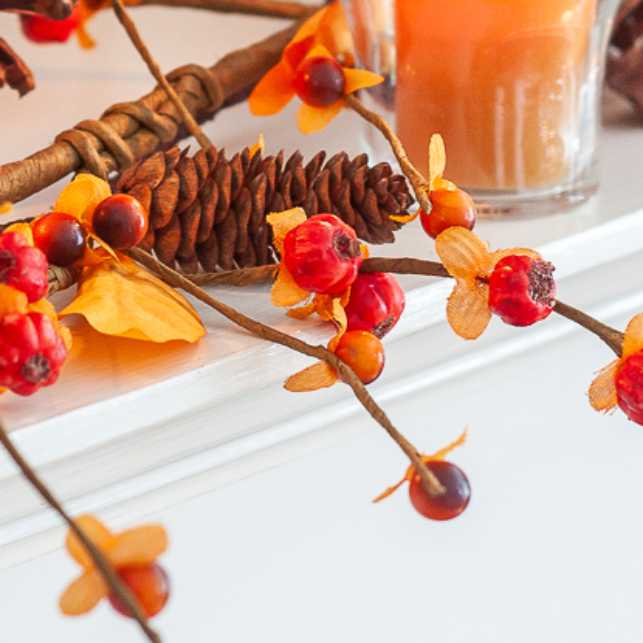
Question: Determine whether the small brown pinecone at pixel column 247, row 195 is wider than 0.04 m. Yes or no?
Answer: No

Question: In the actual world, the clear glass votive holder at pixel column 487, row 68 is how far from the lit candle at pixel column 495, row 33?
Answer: roughly 0.006 m

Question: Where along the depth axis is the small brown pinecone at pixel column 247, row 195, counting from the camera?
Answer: Roughly 0.419 m from the viewpoint.

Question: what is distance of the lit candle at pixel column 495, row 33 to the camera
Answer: It's about 0.446 m away.

